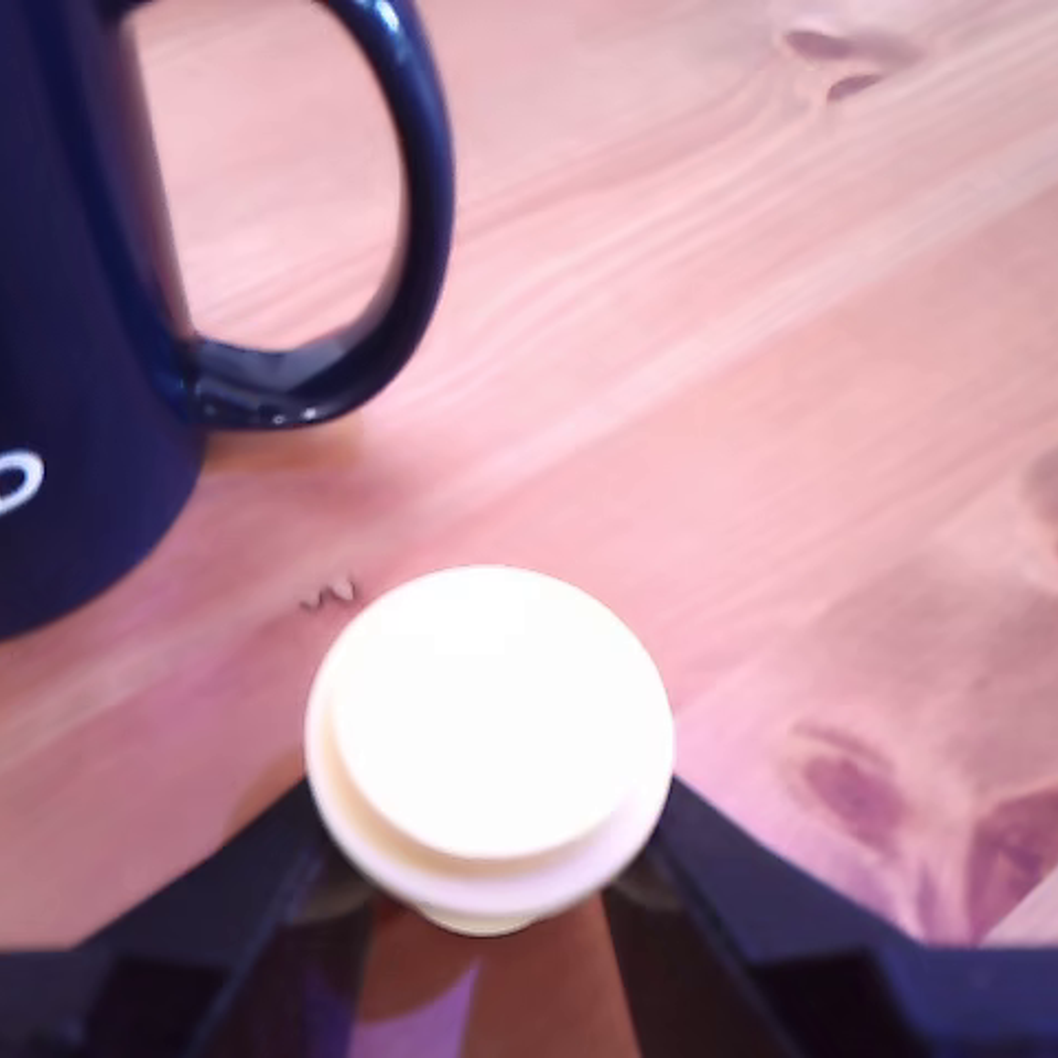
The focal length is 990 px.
What does the cream capsule measure across in m? No need to be exact. Format: JSON Answer: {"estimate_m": 0.04}
Quick one: depth of the desk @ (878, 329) in m? No need to be exact. Format: JSON Answer: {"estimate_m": 0.19}
Need depth of the cream capsule from the camera. (in m) No need to be exact. Format: JSON Answer: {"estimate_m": 0.10}
